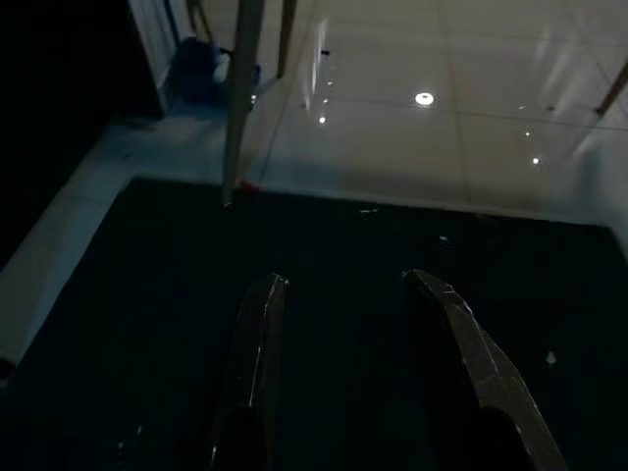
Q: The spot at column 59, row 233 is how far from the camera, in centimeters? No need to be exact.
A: 96 cm
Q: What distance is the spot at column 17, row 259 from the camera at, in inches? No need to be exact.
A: 36 in
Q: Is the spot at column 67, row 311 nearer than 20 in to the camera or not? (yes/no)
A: no
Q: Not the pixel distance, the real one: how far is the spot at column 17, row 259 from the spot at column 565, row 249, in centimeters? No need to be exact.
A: 127 cm
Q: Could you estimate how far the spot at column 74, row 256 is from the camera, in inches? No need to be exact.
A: 36 in
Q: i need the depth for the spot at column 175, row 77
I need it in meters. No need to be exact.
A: 1.21 m
